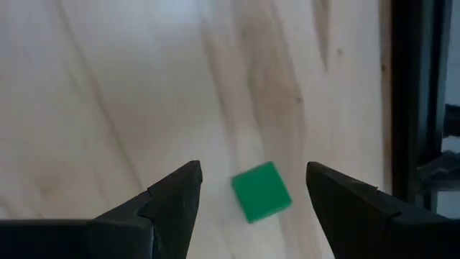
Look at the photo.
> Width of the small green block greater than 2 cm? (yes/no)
yes
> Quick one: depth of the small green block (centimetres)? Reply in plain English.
Around 15.5 cm.
